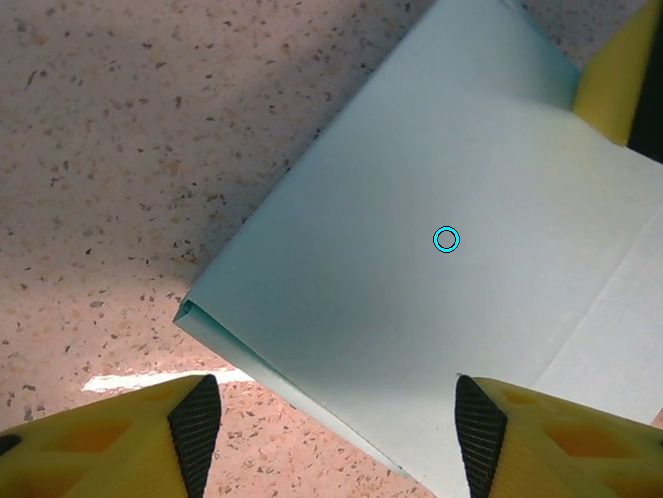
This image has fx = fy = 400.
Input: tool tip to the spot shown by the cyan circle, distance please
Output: Around 66 mm.
